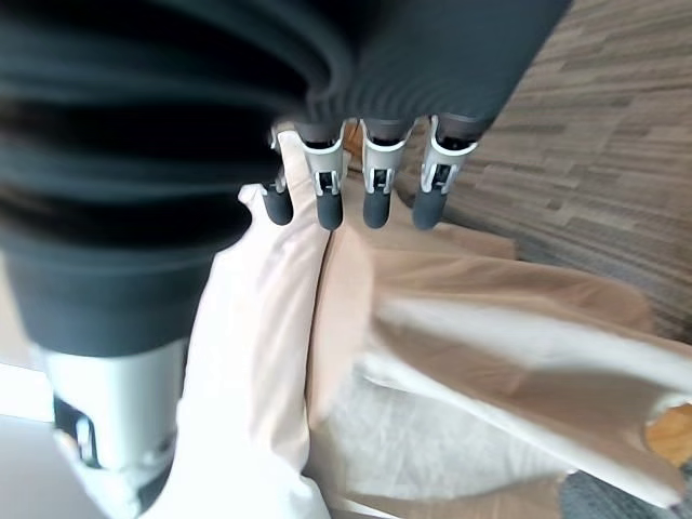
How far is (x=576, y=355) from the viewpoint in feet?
1.192

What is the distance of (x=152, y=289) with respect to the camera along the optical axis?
6.4 centimetres

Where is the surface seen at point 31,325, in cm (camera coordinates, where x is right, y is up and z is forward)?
(-5.6, -0.9, 6.4)

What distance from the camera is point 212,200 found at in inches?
2.51

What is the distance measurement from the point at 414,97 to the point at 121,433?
0.320 ft

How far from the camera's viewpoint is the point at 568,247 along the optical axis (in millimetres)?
700

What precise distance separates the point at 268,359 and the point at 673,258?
0.661 meters

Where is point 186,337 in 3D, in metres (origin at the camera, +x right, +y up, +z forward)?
(-0.033, -0.014, 0.079)

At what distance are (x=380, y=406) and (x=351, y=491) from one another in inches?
4.22

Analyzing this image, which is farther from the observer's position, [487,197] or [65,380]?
[487,197]

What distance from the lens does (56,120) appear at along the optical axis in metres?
0.045

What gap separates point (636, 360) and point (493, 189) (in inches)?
24.70

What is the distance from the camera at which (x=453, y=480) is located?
15.48 inches

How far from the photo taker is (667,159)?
0.586 metres

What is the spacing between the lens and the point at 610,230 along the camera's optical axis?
640mm

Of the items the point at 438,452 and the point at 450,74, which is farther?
the point at 438,452

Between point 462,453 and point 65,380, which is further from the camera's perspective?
point 462,453

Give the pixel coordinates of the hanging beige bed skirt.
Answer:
(454, 324)
